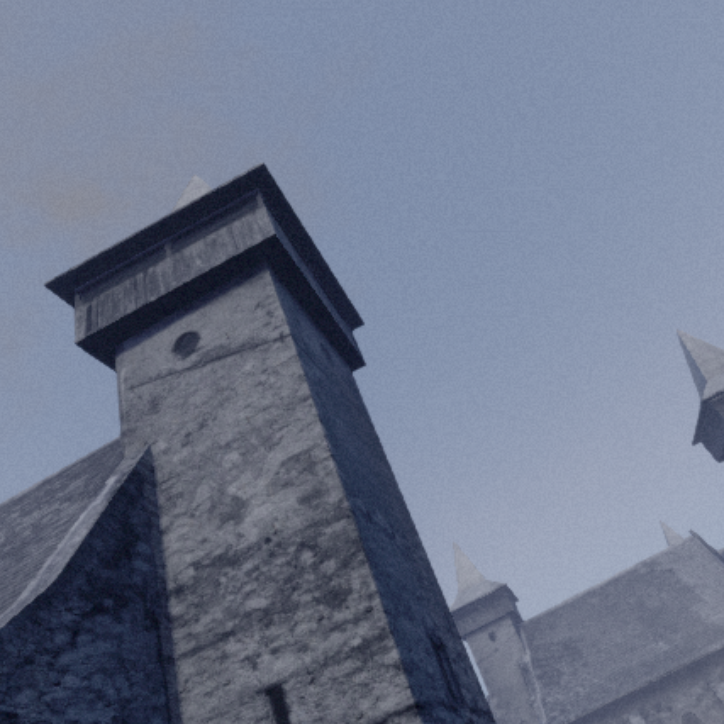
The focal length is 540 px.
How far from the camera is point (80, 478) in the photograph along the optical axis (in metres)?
9.55

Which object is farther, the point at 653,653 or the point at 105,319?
the point at 653,653

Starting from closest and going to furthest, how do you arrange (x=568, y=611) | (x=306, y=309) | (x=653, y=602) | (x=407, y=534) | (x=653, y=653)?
(x=407, y=534), (x=306, y=309), (x=653, y=653), (x=653, y=602), (x=568, y=611)

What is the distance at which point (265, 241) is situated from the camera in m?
9.44

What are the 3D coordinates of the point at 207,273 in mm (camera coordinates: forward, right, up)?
(9560, -2486, 1382)

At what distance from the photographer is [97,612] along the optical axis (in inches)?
224

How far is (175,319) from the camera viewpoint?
9815 mm

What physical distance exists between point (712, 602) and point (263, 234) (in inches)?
1198

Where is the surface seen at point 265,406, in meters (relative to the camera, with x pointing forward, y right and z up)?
(7.83, -1.32, -0.67)

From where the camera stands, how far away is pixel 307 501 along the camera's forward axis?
6.65m

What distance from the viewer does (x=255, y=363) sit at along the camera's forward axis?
8399 millimetres

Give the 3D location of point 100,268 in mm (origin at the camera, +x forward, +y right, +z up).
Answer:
(10647, -4610, 1581)

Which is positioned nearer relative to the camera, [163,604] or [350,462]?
[163,604]

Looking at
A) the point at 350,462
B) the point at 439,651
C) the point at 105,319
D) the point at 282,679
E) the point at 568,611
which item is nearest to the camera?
the point at 282,679

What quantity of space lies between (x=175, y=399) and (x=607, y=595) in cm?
3135

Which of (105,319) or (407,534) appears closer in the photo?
(407,534)

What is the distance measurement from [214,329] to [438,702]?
21.1 ft

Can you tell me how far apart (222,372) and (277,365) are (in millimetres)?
958

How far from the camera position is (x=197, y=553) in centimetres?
690

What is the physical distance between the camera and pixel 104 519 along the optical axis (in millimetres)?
6569

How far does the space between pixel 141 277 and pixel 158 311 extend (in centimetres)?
79

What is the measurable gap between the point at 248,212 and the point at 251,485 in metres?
5.08

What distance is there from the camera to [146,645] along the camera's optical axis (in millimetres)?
5988
